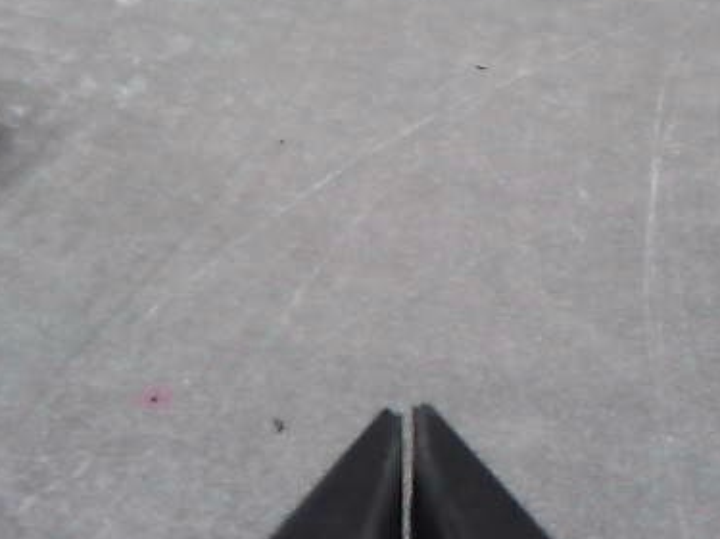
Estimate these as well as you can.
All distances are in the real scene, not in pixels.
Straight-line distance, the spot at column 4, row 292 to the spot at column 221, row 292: 67 millimeters.
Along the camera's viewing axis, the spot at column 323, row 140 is 370 millimeters out.
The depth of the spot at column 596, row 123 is 407 millimeters.
